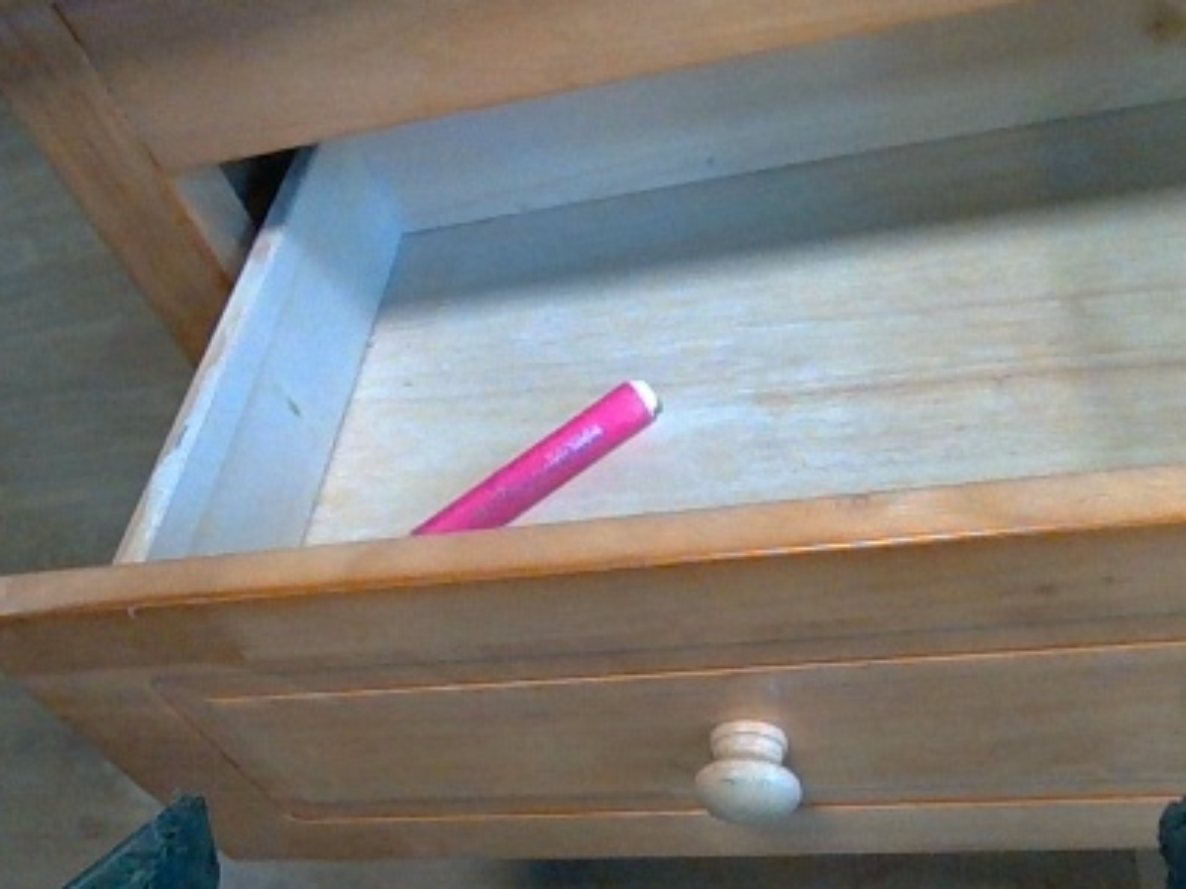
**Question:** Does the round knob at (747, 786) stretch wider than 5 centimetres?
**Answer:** nope

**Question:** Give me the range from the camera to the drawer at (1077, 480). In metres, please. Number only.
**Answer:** 0.21

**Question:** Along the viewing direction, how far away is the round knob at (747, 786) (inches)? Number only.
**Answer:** 11

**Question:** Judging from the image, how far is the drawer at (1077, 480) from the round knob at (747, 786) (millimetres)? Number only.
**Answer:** 99

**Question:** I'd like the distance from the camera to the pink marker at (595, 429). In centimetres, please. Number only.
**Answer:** 40

